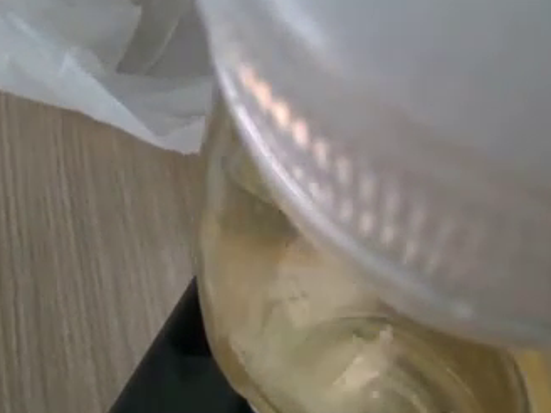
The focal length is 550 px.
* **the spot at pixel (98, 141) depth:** 13 inches.
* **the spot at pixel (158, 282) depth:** 11 inches.
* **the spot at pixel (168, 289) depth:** 11 inches.
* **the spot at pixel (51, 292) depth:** 11 inches.
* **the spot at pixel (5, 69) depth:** 12 inches.
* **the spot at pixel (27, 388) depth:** 10 inches.
